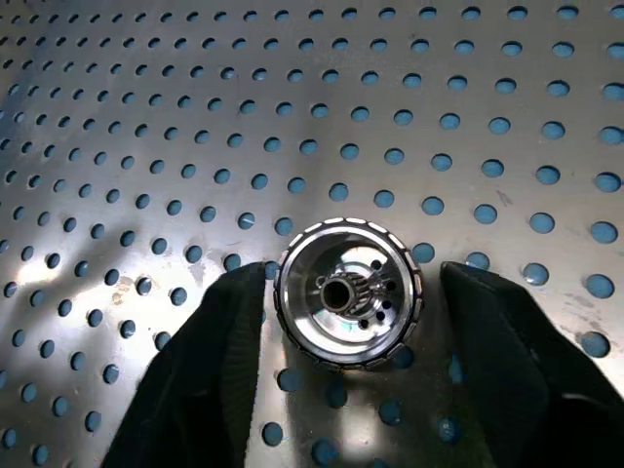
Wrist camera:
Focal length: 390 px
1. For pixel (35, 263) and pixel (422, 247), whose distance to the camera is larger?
pixel (35, 263)
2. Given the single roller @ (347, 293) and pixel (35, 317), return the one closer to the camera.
single roller @ (347, 293)
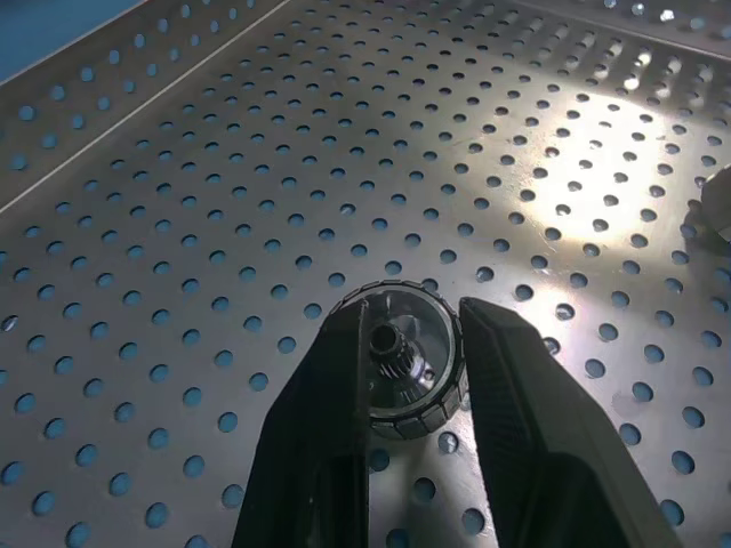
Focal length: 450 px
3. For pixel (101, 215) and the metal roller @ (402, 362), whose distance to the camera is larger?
pixel (101, 215)
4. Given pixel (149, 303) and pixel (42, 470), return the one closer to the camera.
pixel (42, 470)
